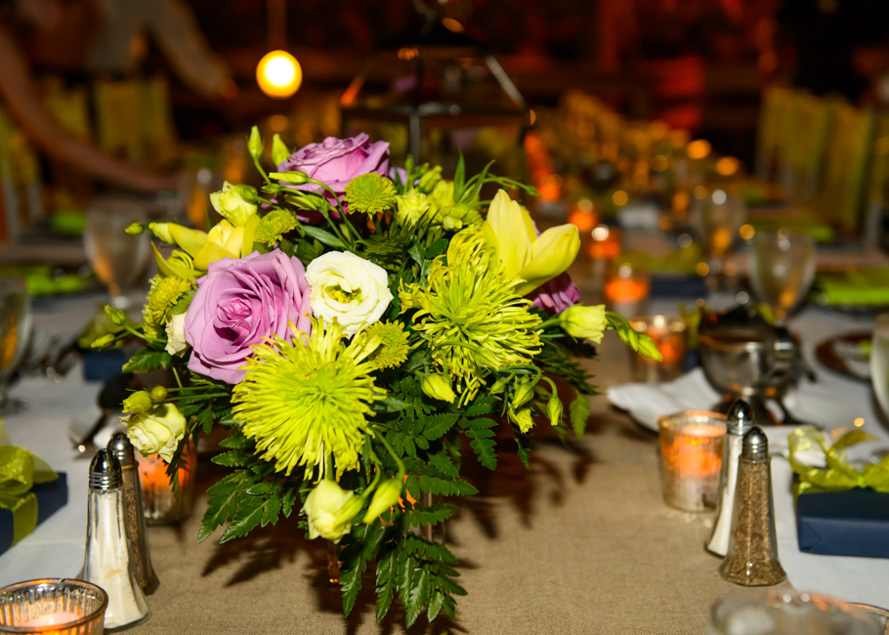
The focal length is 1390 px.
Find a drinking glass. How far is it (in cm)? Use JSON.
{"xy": [116, 246], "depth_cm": 149.2}
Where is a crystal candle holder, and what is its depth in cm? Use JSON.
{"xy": [692, 459], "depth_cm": 103.1}
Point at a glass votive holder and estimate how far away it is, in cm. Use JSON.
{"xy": [789, 613], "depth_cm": 66.2}
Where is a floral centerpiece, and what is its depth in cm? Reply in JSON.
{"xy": [360, 351], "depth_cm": 79.4}
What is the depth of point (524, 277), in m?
0.86
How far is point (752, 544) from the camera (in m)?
0.92
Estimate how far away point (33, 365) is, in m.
1.34
